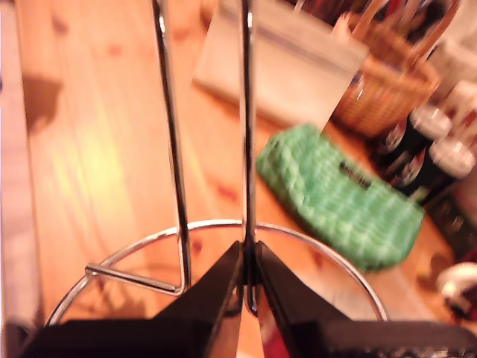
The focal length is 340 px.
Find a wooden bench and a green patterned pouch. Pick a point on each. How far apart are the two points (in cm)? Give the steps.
Wooden bench: at (89, 149), depth: about 38.2 cm
Green patterned pouch: at (335, 198), depth: about 43.9 cm
Difference across the image: about 29.9 cm
Depth difference = 43.9 - 38.2 = 5.7 cm
Total distance = sqrt(difference across the image^2 + depth difference^2) = sqrt(29.9^2 + 5.7^2) = 30.4 cm
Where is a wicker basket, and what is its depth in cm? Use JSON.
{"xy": [388, 82], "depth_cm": 51.2}
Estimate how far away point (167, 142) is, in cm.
43.2
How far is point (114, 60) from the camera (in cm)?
49.4
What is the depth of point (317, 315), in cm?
7.9
